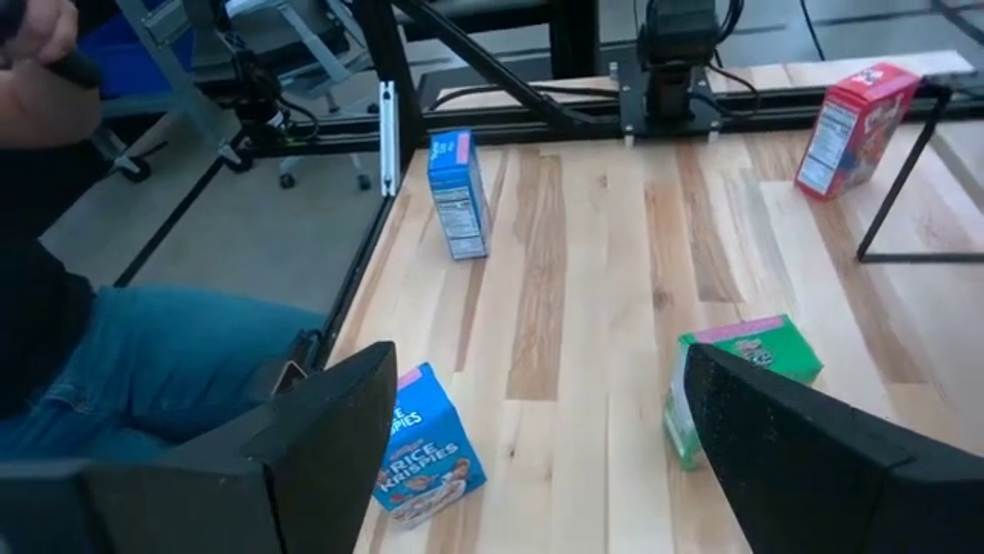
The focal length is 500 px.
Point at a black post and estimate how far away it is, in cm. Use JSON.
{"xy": [924, 137], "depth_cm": 39.5}
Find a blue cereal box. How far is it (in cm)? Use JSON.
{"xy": [455, 190], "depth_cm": 50.1}
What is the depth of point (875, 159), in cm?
53.7
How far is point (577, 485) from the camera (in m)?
0.386
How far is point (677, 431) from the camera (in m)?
0.375
